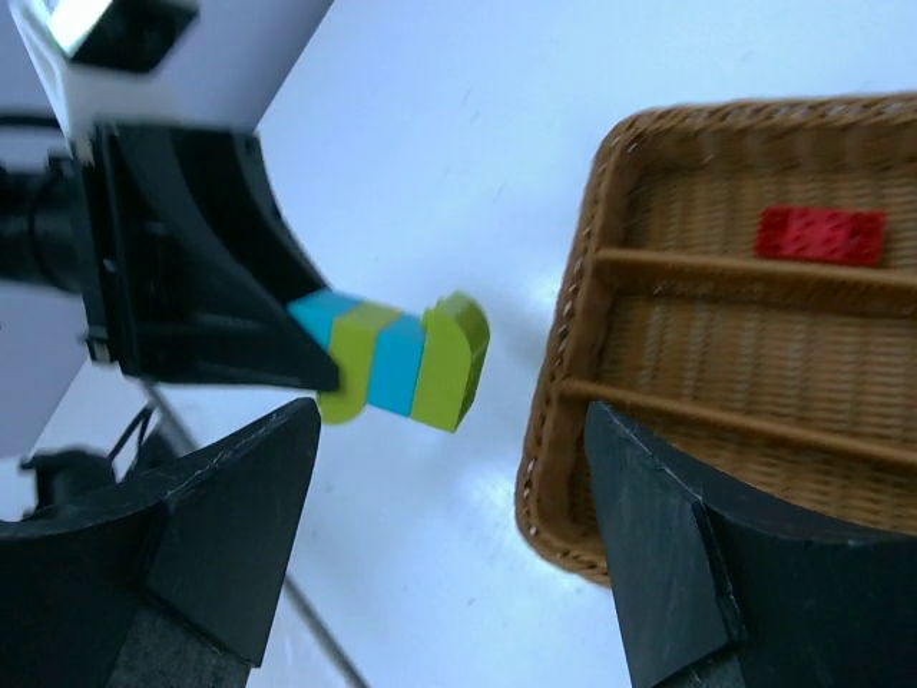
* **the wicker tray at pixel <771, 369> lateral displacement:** right by 190mm
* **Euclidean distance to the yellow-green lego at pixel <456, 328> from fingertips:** 66mm
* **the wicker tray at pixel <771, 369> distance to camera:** 343mm
